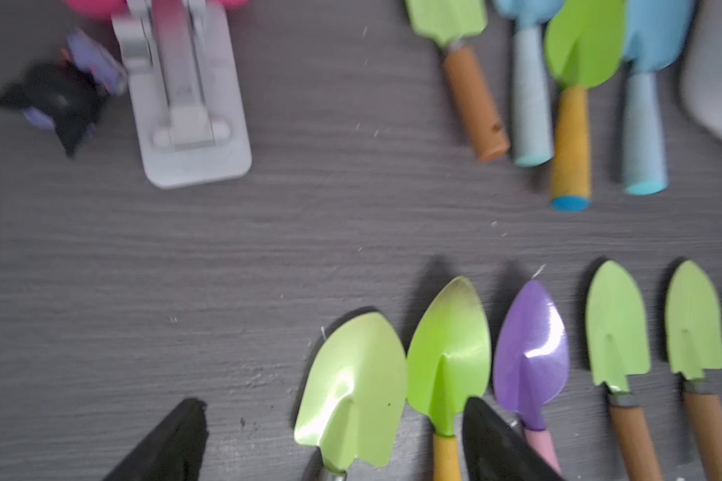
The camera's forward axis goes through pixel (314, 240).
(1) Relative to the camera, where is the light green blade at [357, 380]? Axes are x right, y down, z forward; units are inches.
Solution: (0.9, 3.8, 9.1)
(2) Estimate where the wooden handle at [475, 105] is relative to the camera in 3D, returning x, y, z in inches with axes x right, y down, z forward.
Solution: (4.2, -3.3, 9.2)
